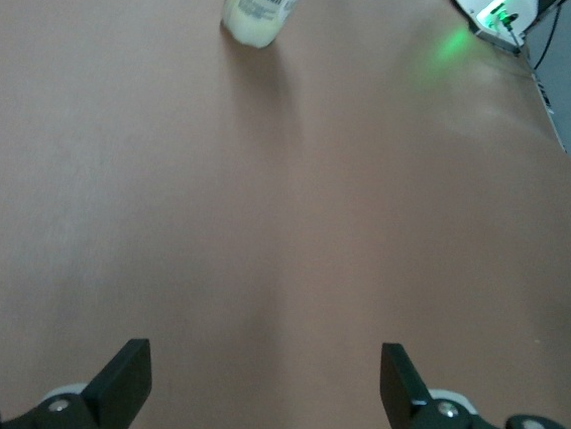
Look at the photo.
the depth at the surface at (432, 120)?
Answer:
Maybe 60.0 cm.
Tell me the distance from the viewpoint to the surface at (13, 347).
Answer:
That's 25.1 cm.
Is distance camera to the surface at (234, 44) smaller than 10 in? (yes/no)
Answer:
No
